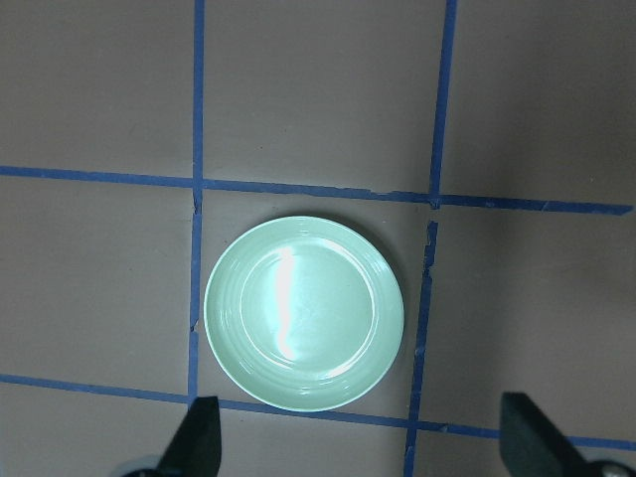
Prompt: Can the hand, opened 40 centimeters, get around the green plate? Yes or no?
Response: yes

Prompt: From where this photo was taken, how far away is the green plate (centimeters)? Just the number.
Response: 48.3

